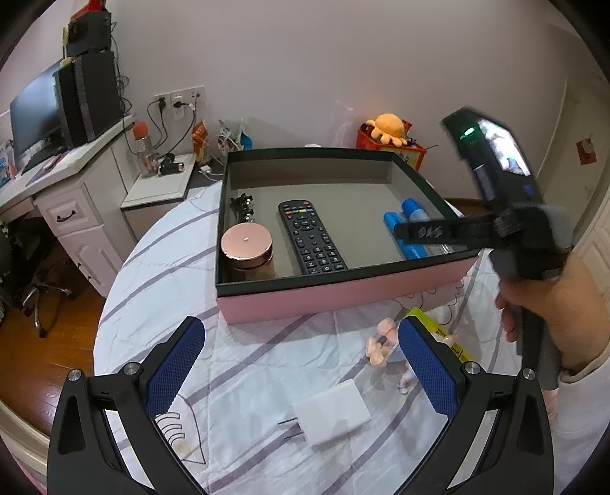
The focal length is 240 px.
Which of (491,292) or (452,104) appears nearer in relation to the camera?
(491,292)

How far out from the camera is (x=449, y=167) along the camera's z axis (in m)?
1.398

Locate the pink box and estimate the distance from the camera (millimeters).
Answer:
(343, 293), 197 millimeters

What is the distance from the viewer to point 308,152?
0.335 metres

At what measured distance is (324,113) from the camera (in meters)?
1.012

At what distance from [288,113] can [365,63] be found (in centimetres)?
47.6

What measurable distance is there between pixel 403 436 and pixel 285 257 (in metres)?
0.214

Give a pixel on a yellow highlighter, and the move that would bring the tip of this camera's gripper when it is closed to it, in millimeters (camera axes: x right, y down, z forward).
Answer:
[438, 331], offset (136, 44, 60)

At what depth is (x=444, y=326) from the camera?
8.06 inches

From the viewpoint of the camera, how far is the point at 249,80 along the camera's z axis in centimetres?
83.2

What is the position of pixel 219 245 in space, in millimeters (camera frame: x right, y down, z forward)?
(-66, -4, 187)

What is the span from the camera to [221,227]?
8.10 inches

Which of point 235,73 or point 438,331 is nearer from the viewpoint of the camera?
point 438,331

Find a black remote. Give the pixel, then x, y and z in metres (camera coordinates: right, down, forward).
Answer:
(310, 235), at (0.012, -0.016, 0.256)

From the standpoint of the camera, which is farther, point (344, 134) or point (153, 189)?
point (344, 134)

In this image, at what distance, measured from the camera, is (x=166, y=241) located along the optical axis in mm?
258

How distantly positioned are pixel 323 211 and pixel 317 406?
239 millimetres

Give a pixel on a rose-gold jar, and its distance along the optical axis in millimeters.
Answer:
(247, 247), 191 millimeters

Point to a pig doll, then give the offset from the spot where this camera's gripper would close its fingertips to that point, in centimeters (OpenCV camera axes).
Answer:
(386, 347), offset (7.2, 4.6, 4.4)

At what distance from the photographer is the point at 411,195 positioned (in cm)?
33.1

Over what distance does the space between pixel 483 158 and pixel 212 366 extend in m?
0.254

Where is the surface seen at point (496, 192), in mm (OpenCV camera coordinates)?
(125, -37, 106)

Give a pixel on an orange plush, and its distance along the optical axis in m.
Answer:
[388,132], 0.955 m
